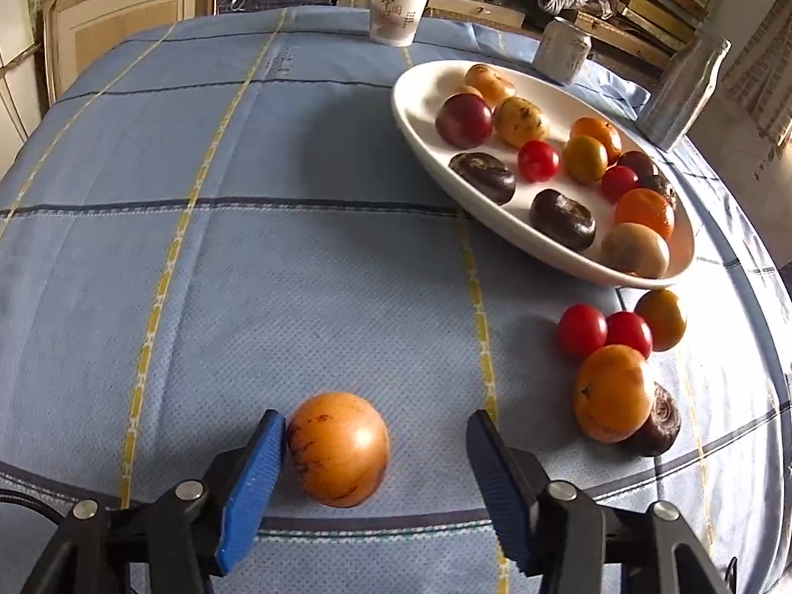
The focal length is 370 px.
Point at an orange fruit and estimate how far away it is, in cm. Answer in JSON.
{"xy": [336, 447], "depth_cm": 11.0}
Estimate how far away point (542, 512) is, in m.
0.072
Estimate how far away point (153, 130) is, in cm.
21.9
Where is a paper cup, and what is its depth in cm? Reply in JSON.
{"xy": [398, 10], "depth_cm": 30.4}
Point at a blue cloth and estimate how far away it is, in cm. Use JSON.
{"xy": [260, 290], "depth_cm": 17.0}
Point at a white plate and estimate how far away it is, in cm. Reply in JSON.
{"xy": [538, 253], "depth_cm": 17.4}
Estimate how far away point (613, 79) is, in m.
0.437
